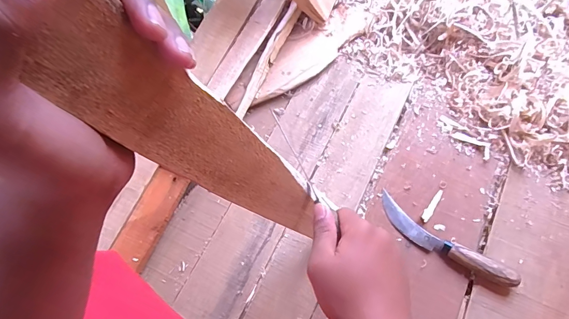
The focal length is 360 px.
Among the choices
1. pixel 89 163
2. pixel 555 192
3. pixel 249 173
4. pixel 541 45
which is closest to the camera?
pixel 89 163

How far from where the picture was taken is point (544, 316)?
0.45 meters

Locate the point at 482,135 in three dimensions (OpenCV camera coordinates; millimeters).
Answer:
(311, -37, 550)

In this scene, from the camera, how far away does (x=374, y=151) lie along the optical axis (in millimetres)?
560

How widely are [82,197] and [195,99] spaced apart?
7.5 cm

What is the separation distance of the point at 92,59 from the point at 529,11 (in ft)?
2.29

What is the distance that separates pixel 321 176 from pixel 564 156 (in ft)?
1.20

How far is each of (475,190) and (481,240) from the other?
77 mm

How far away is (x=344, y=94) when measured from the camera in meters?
0.61

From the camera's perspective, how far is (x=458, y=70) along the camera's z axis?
1.963 feet

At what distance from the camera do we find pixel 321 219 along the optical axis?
0.33 m

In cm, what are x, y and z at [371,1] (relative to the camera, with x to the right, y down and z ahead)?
(15.8, -28.6, 65.6)

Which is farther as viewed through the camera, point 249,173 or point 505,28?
point 505,28

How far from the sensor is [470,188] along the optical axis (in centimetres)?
52.8

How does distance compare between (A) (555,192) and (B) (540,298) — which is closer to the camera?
(B) (540,298)

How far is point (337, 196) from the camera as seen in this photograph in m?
0.54

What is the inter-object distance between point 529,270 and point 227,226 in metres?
0.43

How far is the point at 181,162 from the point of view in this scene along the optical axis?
8.62 inches

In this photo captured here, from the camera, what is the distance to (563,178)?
511mm

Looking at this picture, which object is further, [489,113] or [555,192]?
[489,113]

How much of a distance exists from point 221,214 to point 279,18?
1.134ft

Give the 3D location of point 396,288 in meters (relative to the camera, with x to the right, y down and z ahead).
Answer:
(0.095, 0.109, 0.295)

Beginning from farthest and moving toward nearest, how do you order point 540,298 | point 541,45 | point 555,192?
1. point 541,45
2. point 555,192
3. point 540,298
